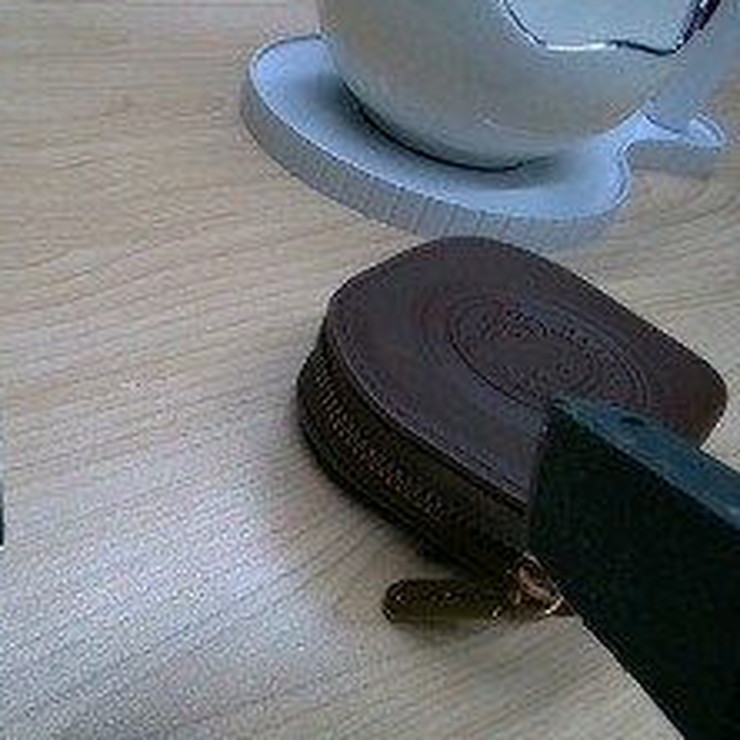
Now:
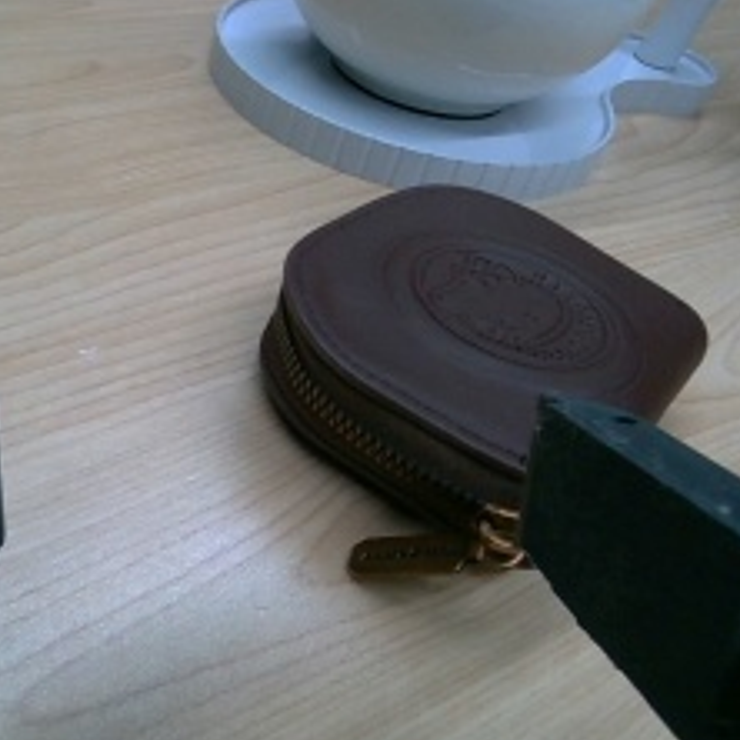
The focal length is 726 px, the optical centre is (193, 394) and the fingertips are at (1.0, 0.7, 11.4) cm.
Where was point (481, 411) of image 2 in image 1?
[519, 461]
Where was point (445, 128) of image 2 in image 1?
[468, 178]
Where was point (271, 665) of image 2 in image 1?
[311, 702]
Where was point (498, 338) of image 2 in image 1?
[532, 389]
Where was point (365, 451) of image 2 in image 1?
[403, 495]
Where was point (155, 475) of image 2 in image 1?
[195, 508]
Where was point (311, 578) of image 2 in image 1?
[348, 617]
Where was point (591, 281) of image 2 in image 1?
[616, 336]
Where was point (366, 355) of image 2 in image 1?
[406, 400]
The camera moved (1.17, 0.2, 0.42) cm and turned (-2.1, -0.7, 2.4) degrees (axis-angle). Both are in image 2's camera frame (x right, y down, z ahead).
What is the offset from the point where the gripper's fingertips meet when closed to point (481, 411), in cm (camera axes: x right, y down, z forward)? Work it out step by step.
In image 1: (519, 461)
Lens distortion: small
Without the rotation = (519, 461) rotated by (2.1, 0.7, -2.4) degrees = (531, 421)
Parallax in x = 531 − 481 = 50 px
Pixels from centre = 531 − 193 = 338 px
Depth = (focal length × move right − pixels from centre × move ahead) / parallax = (726 × 1.17 − 338 × 0.42) / 50 = (849.42 − 141.96) / 50 = 707.46 / 50 = 14.1 cm
Right of the camera = (x − centre x) × depth / focal length = (481 − 193) × 14.1 / 726 = 5.6 cm
Down from the camera = (y − centre y) × depth / focal length = (411 − 394) × 14.1 / 726 = 0.3 cm
Offset = (right, down, depth) − fingertips = (5.6, 0.3, 14.1) − (1.0, 0.7, 11.4) = (4.6, -0.4, 2.7) cm
Between the fingers? no
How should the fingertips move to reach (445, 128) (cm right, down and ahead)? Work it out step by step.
In image 1: (468, 178)
Lens distortion: small
Without the rotation = (468, 178) rotated by (2.1, 0.7, -2.4) degrees = (472, 136)
Parallax in x = 472 − 445 = 27 px
Pixels from centre = 472 − 193 = 279 px
Depth = (focal length × move right − pixels from centre × move ahead) / parallax = (726 × 1.17 − 279 × 0.42) / 27 = (849.42 − 117.18) / 27 = 732.24 / 27 = 27.1 cm
Right of the camera = (x − centre x) × depth / focal length = (445 − 193) × 27.1 / 726 = 9.4 cm
Down from the camera = (y − centre y) × depth / focal length = (128 − 394) × 27.1 / 726 = -9.9 cm
Offset = (right, down, depth) − fingertips = (9.4, -9.9, 27.1) − (1.0, 0.7, 11.4) = (8.4, -10.6, 15.7) cm
Between the fingers? no
